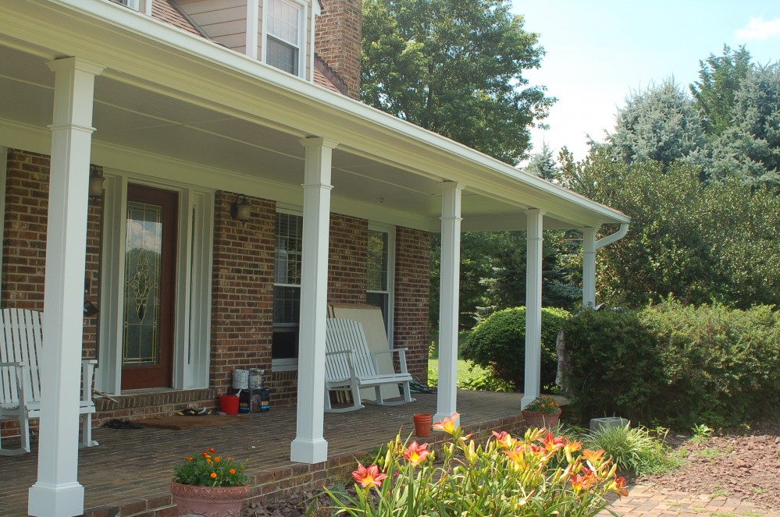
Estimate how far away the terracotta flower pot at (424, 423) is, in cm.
662.3
